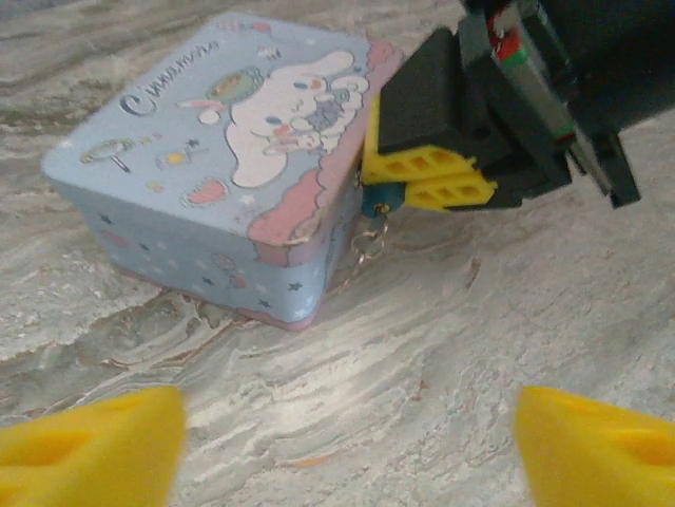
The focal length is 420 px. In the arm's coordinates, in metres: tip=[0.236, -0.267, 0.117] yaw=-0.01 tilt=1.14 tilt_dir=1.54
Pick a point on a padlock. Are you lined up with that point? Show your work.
Padlock: at (381, 198)
Going straight down, the gripper lands at: (337, 495)
Offset right in the image ≈ 0.017 m
Offset up in the image ≈ 0.109 m
Image right, in the arm's axes = (cos(yaw), sin(yaw)) = (cos(-0.01), sin(-0.01)) = (1.000, -0.010)
Image up, in the arm's axes = (-sin(yaw), cos(yaw)) = (0.010, 1.000)
Move = offset right * image right + offset up * image up = 0.017 * (1.000, -0.010) + 0.109 * (0.010, 1.000) = (0.018, 0.109) m
New position = tip + move = (0.236, -0.267) + (0.018, 0.109) = (0.254, -0.158) m
Length of the move = sqrt(0.018^2 + 0.109^2) = 0.110 m
Lined up (within 0.02 m)? 0.110 >= 0.02, so no
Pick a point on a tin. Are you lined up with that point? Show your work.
Tin: at (211, 158)
Going straight down, the gripper lands at: (337, 495)
Offset right in the image ≈ -0.060 m
Offset up in the image ≈ 0.117 m
Image right, in the arm's axes = (cos(yaw), sin(yaw)) = (cos(-0.01), sin(-0.01)) = (1.000, -0.010)
Image up, in the arm's axes = (-sin(yaw), cos(yaw)) = (0.010, 1.000)
Move = offset right * image right + offset up * image up = -0.060 * (1.000, -0.010) + 0.117 * (0.010, 1.000) = (-0.059, 0.118) m
New position = tip + move = (0.236, -0.267) + (-0.059, 0.118) = (0.177, -0.149) m
Length of the move = sqrt((-0.059)^2 + 0.118^2) = 0.132 m
Lined up (within 0.02 m)? 0.132 >= 0.02, so no
